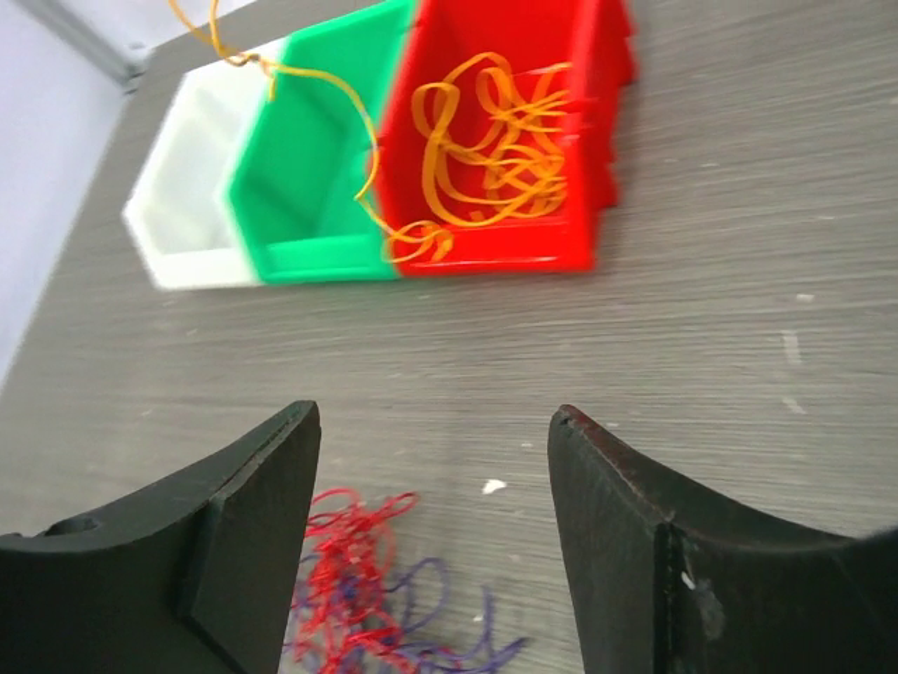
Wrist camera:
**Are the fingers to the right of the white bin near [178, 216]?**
yep

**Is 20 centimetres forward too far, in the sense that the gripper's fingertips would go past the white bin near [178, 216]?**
nope

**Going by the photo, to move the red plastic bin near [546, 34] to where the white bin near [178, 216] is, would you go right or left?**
left

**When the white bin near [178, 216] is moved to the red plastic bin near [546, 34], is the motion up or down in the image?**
up

